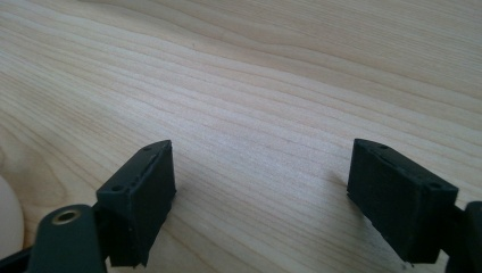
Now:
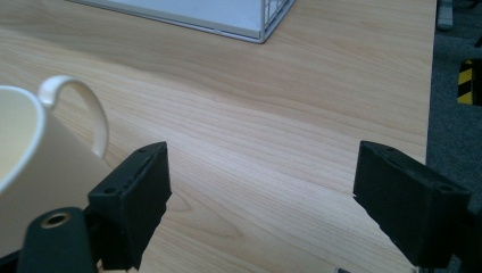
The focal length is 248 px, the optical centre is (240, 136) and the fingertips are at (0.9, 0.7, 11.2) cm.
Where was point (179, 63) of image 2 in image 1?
out of view
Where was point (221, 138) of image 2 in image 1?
[204, 111]
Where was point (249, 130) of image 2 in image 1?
[252, 98]
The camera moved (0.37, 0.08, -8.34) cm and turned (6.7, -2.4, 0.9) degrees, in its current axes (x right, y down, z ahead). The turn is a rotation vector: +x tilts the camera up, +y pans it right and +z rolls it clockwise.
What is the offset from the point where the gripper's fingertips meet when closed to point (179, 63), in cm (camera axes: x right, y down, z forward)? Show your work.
In image 1: out of view, so can't triangulate
Estimated depth ~ 27.3 cm
Right of the camera = (x - centre x) * depth / focal length = (179 - 240) * 27.3 / 248 = -6.7 cm
Down from the camera = (y - centre y) * depth / focal length = (63 - 136) * 27.3 / 248 = -8.0 cm
From the fingertips = (right, down, depth) - fingertips = (-6.7, -8.0, 27.3) - (0.9, 0.7, 11.2) = (-7.6, -8.7, 16.1) cm
Would the fingertips close on that exact spot? no
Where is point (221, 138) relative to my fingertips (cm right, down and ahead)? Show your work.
In image 1: (204, 111)
Lens distortion: small
With the camera's turn undone = (204, 111) rotated by (-6.7, 2.4, -0.9) degrees = (215, 141)
Shift in x = 215 - 221 = -6 px, too small to triangulate
Estimated depth ~ 21.0 cm
Right of the camera = (x - centre x) * depth / focal length = (221 - 240) * 21.0 / 248 = -1.6 cm
Down from the camera = (y - centre y) * depth / focal length = (138 - 136) * 21.0 / 248 = 0.2 cm
From the fingertips = (right, down, depth) - fingertips = (-1.6, 0.2, 21.0) - (0.9, 0.7, 11.2) = (-2.5, -0.5, 9.8) cm
Would the fingertips close on that exact spot? no
